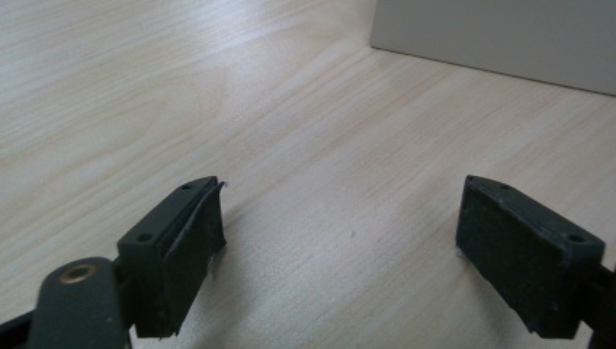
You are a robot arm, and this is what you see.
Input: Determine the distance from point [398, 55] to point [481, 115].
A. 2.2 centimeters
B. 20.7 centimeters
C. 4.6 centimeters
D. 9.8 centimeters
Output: C
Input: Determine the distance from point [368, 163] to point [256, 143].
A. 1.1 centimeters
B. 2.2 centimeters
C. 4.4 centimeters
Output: C
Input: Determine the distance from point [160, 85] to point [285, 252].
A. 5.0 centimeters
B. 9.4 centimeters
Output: B
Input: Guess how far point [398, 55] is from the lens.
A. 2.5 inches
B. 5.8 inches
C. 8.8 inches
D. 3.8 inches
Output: B
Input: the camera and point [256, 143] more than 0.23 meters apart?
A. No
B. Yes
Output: A
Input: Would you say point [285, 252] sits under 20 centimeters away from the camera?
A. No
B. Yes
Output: B
